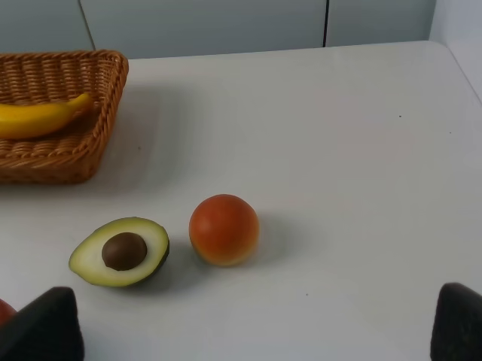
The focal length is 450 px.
Prompt: Looking at this frame, how far are the fingertips from the basket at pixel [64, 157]?
Response: 37.0 centimeters

Prompt: In the approach direction, what's the distance between the fingertips and the orange-red round fruit at pixel [223, 223]?
Response: 25.6 centimeters

Prompt: How far do the arm's fingertips sit from the halved avocado?
Response: 29.5 centimeters

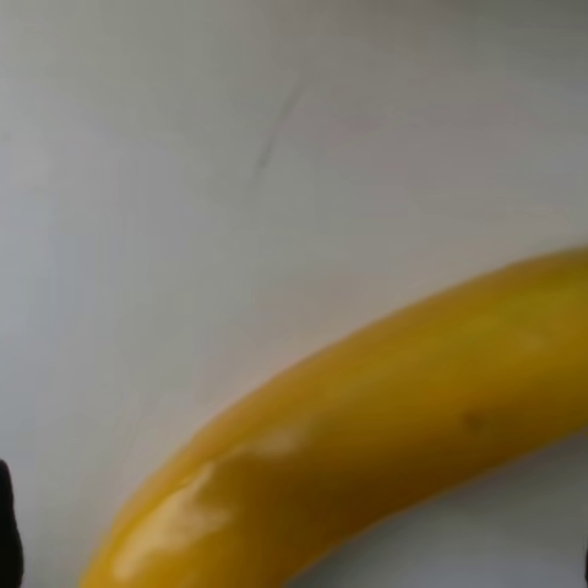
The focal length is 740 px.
Prompt: Looking at this frame, how far are the fingertips from the banana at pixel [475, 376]?
Response: 3.7 centimeters

